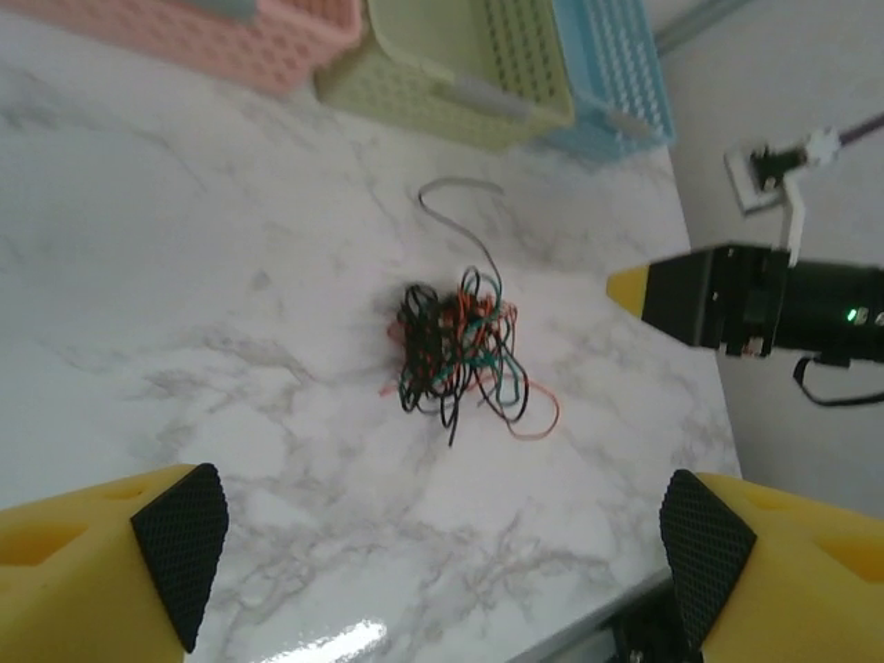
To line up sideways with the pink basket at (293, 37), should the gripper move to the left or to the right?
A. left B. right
A. left
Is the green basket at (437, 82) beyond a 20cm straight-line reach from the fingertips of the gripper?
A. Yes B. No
A. Yes
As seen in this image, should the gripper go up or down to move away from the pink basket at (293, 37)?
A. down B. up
A. down
